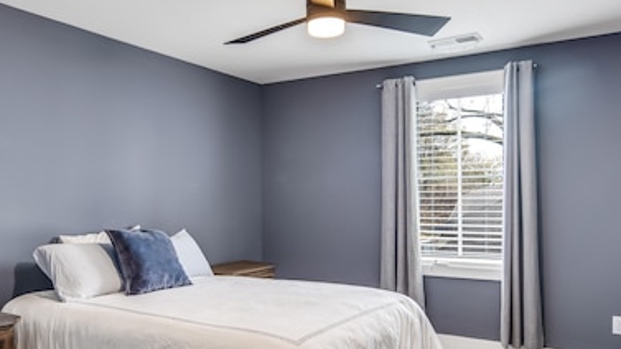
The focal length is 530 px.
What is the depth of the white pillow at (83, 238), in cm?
344.9
